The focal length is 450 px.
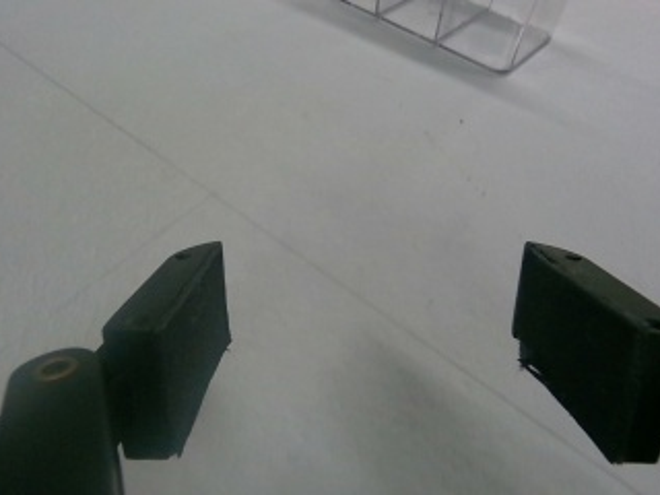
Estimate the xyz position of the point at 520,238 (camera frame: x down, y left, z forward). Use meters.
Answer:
(-0.004, -0.073, 0.170)

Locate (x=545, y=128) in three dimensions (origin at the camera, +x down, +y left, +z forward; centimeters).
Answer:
(-5.6, -10.1, 20.9)

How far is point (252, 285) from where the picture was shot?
15.4cm

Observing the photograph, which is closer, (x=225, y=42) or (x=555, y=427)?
(x=555, y=427)

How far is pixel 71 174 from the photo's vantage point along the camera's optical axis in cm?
18.3

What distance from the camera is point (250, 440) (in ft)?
0.410

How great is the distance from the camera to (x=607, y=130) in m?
0.210

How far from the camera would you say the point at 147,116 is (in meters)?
0.206

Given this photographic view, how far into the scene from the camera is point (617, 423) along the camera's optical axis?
0.071m

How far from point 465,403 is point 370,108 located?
0.460 ft

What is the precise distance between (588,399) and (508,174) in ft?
0.430

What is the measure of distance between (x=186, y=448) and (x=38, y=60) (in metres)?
0.217

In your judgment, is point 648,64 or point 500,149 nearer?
point 500,149

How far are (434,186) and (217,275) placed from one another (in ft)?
0.387

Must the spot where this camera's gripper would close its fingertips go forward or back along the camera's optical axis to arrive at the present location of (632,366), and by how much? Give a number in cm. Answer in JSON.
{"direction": "back", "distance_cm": 4.5}

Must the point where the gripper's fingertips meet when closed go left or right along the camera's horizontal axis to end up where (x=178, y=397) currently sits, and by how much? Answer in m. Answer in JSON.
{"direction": "left", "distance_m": 0.033}

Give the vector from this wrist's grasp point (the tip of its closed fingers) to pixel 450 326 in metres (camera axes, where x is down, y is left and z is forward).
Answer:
(0.020, -0.030, 0.035)

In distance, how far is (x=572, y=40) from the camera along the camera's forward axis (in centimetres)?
25.6

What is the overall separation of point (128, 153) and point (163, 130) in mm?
19

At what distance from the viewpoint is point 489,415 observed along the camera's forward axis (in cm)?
13.1

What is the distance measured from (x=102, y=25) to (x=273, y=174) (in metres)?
0.158

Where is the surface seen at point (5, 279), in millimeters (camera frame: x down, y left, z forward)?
(11, 112, 153)

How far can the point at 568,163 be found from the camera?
19.6 centimetres

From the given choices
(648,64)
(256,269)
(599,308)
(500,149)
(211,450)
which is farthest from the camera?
(648,64)

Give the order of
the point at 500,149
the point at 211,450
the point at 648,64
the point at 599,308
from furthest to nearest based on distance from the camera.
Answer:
1. the point at 648,64
2. the point at 500,149
3. the point at 211,450
4. the point at 599,308

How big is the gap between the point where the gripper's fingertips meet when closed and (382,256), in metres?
0.052

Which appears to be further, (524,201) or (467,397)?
(524,201)
